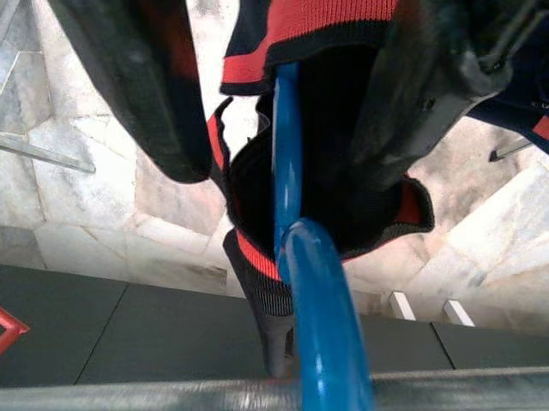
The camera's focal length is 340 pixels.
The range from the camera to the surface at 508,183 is 943 mm.
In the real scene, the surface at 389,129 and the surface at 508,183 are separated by 1065 mm, point to point.
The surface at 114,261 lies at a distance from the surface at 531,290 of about 1350 mm.
